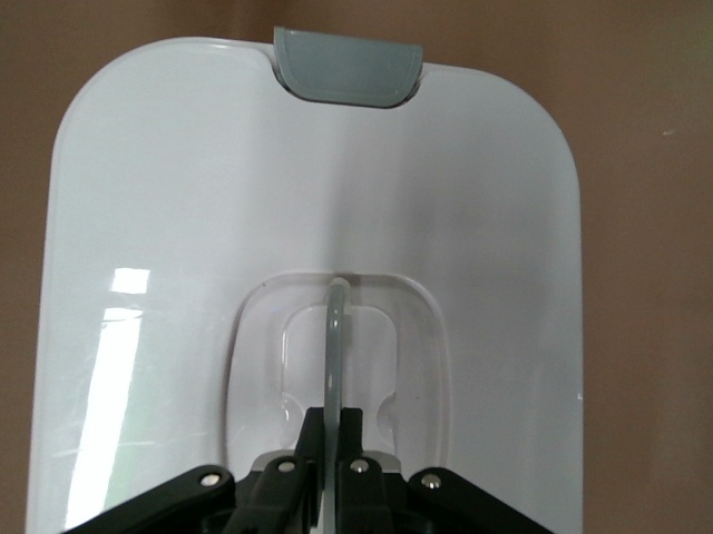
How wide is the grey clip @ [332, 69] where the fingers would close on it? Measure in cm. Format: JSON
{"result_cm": 2.7}
